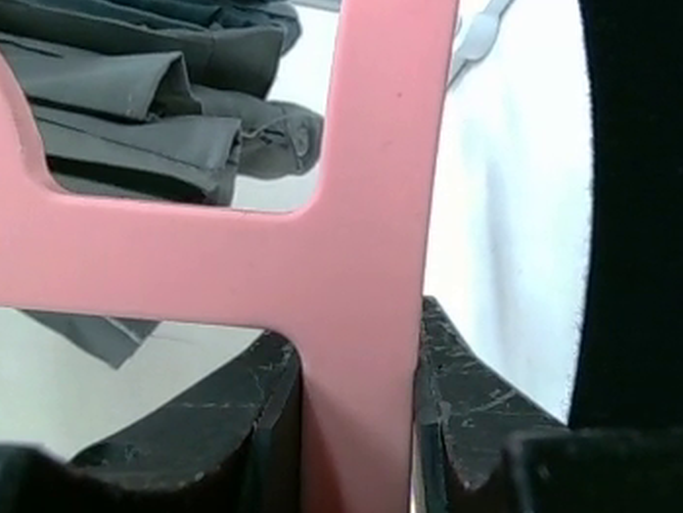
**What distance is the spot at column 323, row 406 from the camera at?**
The spot at column 323, row 406 sits about 103mm away.

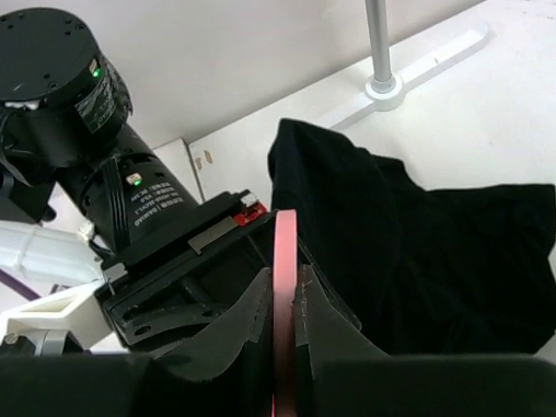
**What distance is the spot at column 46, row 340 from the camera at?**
The spot at column 46, row 340 sits about 203mm away.

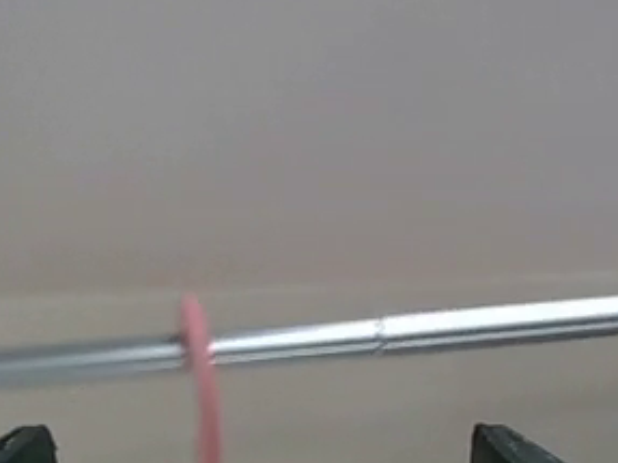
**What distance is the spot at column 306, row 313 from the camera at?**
The spot at column 306, row 313 sits about 726mm away.

